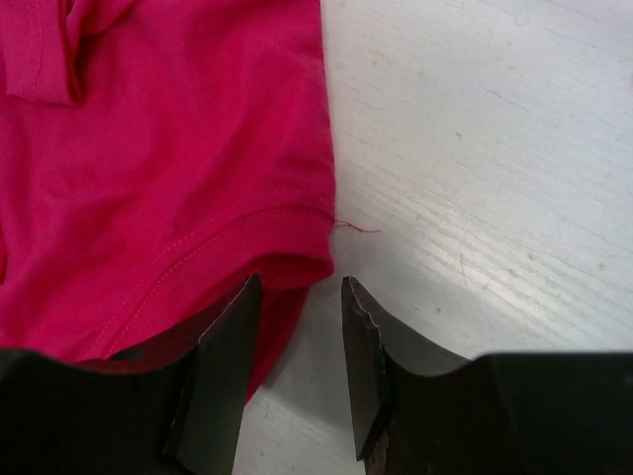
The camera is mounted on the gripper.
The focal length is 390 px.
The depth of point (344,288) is 14.3 cm.
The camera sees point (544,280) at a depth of 14.6 cm.
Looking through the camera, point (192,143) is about 16.4 cm away.
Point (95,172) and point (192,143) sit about 4.5 cm from each other.
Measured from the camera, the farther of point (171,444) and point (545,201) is point (545,201).
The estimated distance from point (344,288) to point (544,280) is 7.6 cm.
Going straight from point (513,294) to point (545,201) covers 3.8 cm.
